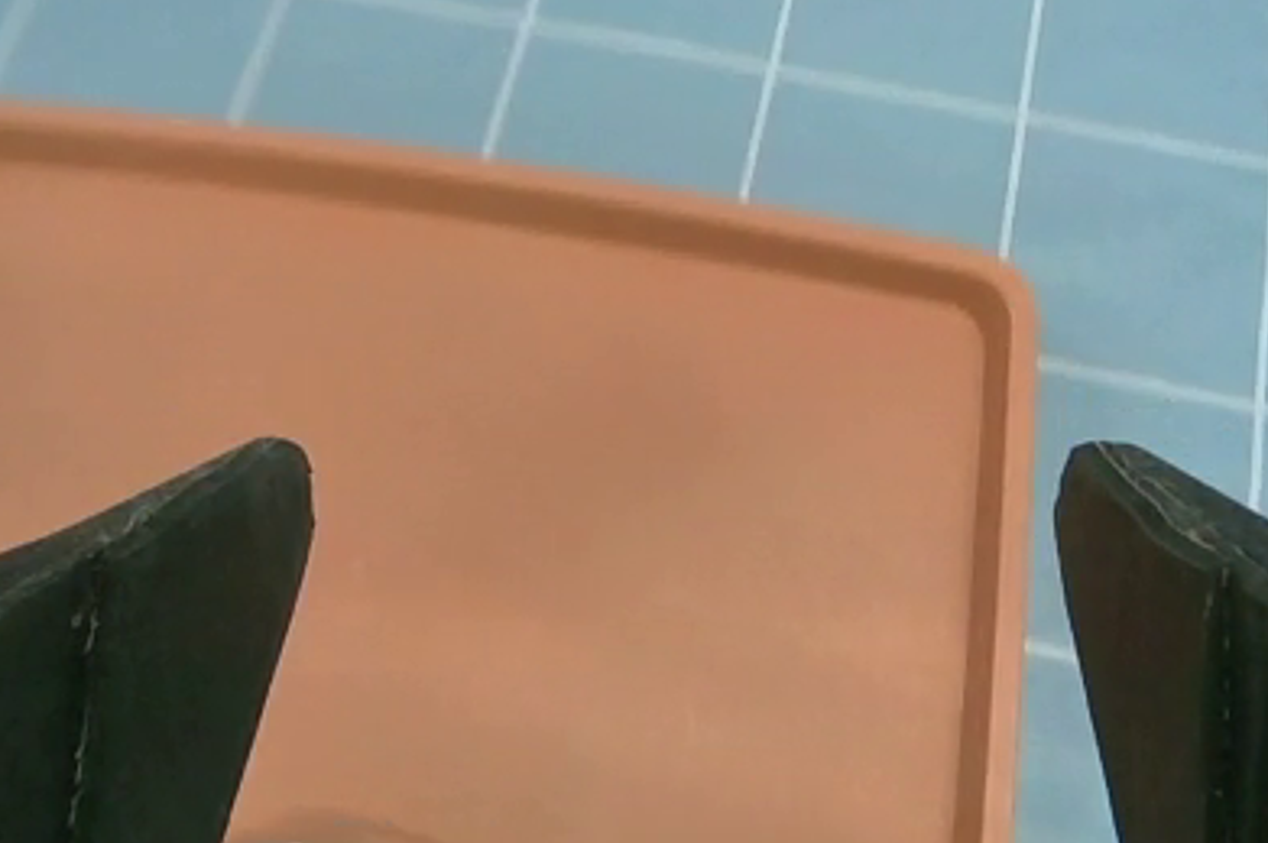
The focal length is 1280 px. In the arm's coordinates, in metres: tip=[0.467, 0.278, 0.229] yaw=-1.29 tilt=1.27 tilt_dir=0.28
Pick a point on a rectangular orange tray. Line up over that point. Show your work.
Rectangular orange tray: pixel (659, 633)
Where the gripper would land: (715, 671)
Gap right in the image ≈ -0.014 m
Gap up in the image ≈ 0.009 m
Image right, in the arm's axes = (cos(yaw), sin(yaw)) = (cos(-1.29), sin(-1.29)) = (0.277, -0.961)
Image up, in the arm's axes = (-sin(yaw), cos(yaw)) = (0.961, 0.277)
Move = gap right × image right + gap up × image up = -0.014 × (0.277, -0.961) + 0.009 × (0.961, 0.277) = (0.005, 0.016) m
Goal = tip + move = (0.467, 0.278) + (0.005, 0.016) = (0.472, 0.294) m
Distance to move = √(0.005² + 0.016²) = 0.017 m
Already lined up (within 0.02 m)? 0.017 < 0.02, so yes
